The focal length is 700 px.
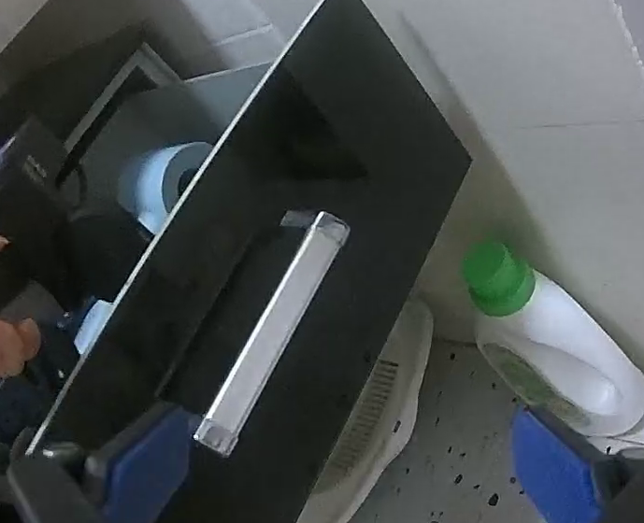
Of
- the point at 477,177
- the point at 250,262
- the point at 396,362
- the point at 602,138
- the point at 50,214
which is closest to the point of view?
the point at 50,214

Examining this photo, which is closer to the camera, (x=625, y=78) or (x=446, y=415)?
(x=625, y=78)

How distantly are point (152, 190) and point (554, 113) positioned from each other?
0.319 meters

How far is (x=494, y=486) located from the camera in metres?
0.768

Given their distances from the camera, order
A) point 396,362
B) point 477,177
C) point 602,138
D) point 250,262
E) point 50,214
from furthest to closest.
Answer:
point 396,362
point 477,177
point 602,138
point 250,262
point 50,214

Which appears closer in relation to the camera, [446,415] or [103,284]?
[103,284]

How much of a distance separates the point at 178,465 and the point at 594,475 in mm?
73

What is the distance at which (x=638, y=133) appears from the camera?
17.29 inches

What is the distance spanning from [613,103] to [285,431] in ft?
0.987

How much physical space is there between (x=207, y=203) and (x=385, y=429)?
46.8 cm

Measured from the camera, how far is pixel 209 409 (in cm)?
33.9

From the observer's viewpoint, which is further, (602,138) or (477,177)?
(477,177)

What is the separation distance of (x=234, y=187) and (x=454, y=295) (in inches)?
18.68

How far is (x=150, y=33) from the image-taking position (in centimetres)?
62.1

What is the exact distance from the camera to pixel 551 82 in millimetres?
443

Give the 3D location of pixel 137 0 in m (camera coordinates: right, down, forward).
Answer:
(-0.170, -0.238, 0.591)

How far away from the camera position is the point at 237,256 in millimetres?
385

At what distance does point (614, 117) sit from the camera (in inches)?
17.34

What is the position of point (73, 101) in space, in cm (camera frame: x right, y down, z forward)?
(-22.5, -14.3, 58.8)

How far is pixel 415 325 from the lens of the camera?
81.8cm

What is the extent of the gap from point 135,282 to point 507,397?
1.999 feet

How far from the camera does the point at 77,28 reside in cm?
68.0

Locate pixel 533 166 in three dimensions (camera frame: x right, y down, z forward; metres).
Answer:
(0.167, -0.075, 0.533)
